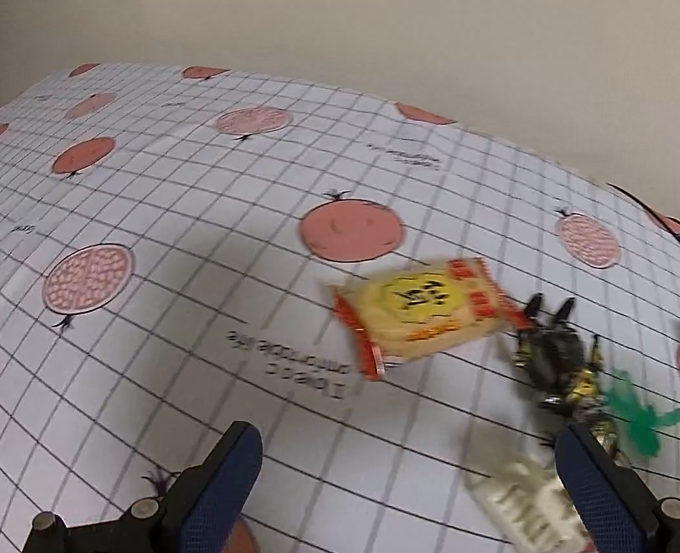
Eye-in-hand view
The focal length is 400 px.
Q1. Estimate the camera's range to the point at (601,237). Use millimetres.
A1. The point at (601,237) sits about 279 mm away.

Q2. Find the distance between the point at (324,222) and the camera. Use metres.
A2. That's 0.257 m.

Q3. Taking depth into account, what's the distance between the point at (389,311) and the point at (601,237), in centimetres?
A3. My estimate is 22.3 cm.

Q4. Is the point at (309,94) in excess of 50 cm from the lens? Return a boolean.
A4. False

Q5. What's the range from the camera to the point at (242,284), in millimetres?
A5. 218 mm from the camera.

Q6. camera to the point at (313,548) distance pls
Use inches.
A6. 5.2 in, roughly.

